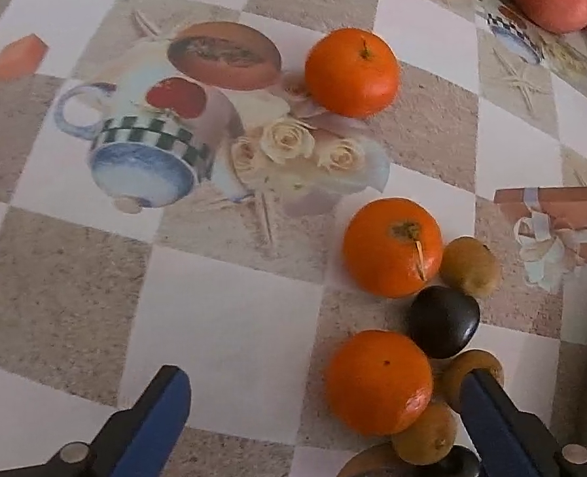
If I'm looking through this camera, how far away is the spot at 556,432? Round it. Somewhere near 16 centimetres.
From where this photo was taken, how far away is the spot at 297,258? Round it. Estimated at 15 centimetres.
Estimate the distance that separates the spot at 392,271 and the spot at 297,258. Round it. The distance is about 4 centimetres.
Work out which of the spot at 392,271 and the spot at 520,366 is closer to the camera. The spot at 392,271 is nearer the lens.
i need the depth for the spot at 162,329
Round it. Maybe 13 centimetres.
